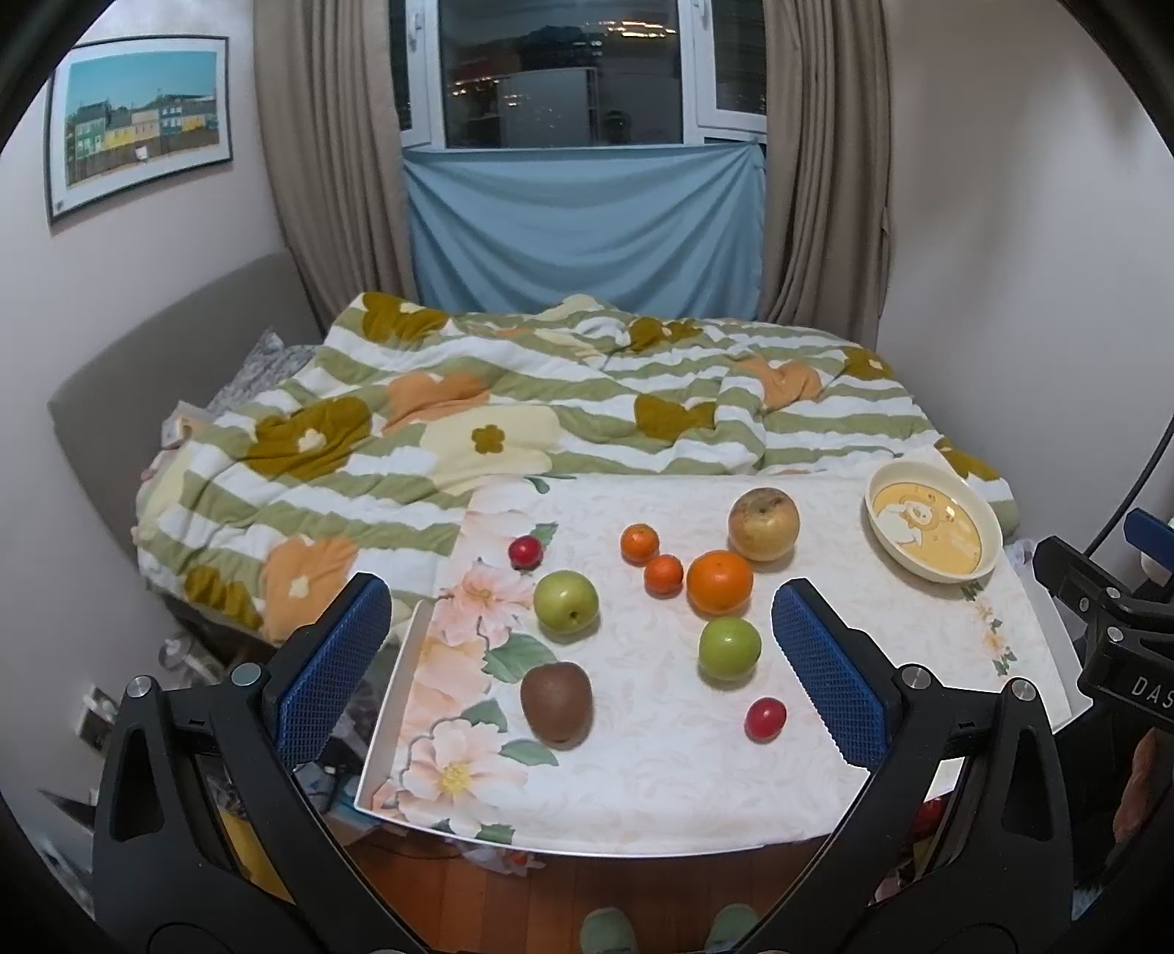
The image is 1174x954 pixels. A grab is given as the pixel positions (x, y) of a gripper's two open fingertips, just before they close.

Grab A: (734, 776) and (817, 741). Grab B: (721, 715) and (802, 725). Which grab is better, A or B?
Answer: B

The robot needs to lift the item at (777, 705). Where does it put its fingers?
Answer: [[737, 702], [786, 740]]

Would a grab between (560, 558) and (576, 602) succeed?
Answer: No

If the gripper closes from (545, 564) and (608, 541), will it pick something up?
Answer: No

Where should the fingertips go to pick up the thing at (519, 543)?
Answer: [[495, 548], [561, 566]]

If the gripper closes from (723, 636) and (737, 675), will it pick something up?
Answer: No

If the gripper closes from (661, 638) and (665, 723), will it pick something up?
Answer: No

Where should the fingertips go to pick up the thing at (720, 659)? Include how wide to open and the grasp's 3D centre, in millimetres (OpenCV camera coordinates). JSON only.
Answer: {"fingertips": [[685, 640], [765, 671]], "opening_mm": 72, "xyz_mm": [113, 165, 324]}

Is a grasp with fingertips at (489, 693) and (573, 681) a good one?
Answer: No

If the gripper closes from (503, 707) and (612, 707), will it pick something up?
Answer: Yes

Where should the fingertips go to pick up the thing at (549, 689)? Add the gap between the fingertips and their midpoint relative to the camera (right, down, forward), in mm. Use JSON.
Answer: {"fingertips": [[512, 718], [607, 696]], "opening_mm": 75, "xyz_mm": [-19, 197, 304]}

